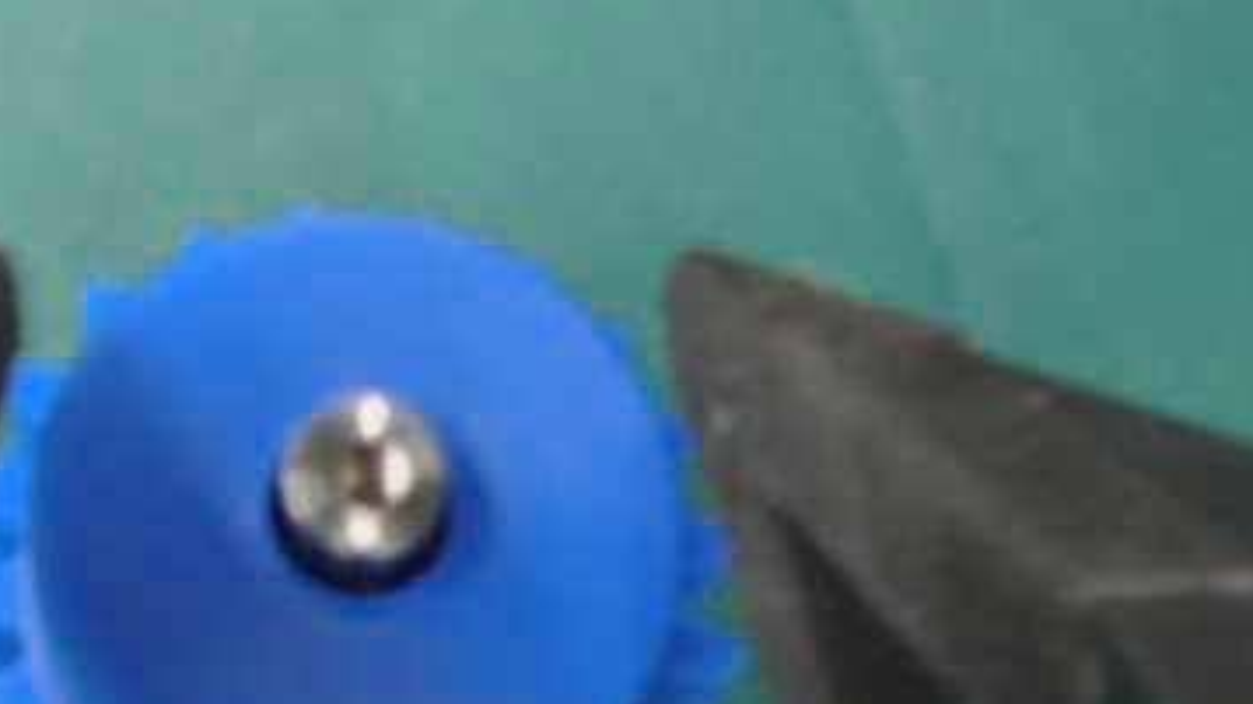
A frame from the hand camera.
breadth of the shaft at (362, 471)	1.4cm
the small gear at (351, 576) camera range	16.2cm
